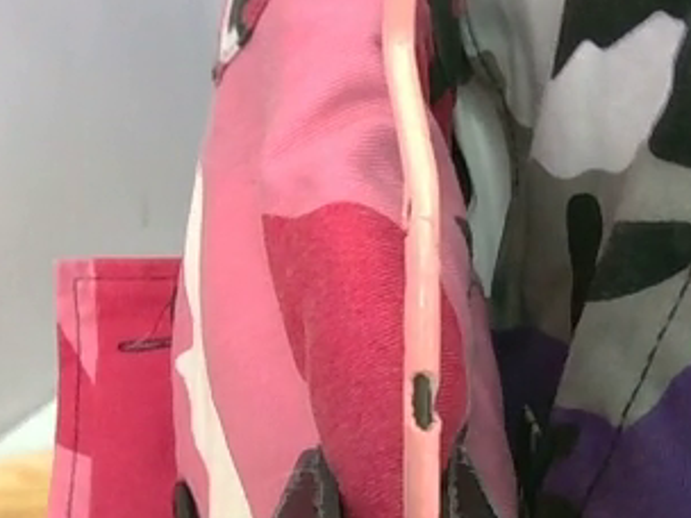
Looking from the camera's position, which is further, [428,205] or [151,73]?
[151,73]

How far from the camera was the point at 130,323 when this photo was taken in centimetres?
25.4

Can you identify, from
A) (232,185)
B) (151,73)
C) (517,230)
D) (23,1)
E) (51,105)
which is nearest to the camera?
(232,185)

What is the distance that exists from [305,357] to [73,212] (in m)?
0.37

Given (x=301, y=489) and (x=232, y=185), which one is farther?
(x=232, y=185)

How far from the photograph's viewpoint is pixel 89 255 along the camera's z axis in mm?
501

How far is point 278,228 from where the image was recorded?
5.82 inches

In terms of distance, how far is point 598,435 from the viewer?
15.9 cm

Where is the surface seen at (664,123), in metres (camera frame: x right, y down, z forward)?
(0.048, -0.020, 0.134)

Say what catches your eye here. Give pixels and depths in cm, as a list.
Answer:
- pink camouflage trousers (314, 223): 14.0 cm

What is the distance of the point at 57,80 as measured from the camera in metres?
0.44

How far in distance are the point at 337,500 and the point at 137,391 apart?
0.14 m

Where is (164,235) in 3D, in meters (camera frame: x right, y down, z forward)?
(-0.106, -0.013, 0.540)

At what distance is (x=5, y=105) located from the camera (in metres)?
0.42

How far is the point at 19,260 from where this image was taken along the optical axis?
0.47 meters

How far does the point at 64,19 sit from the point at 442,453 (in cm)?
35.8

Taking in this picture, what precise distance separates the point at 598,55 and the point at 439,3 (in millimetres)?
39

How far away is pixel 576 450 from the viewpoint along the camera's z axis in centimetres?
16.8
